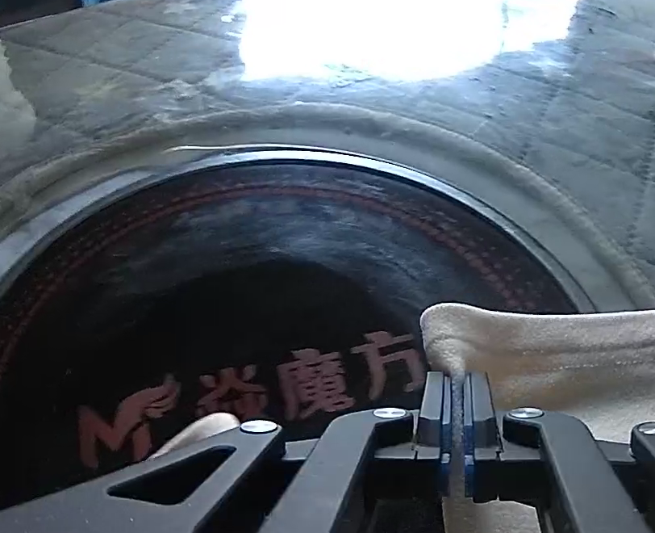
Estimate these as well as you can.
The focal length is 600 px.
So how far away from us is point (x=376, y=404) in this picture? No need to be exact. Around 176 millimetres
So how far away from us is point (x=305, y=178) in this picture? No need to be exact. Around 246 millimetres
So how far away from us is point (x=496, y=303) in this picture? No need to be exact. Around 197 millimetres
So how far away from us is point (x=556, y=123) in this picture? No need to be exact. Around 265 millimetres
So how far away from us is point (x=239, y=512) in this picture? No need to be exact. Around 79 millimetres
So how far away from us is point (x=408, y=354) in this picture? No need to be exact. Around 187 millimetres
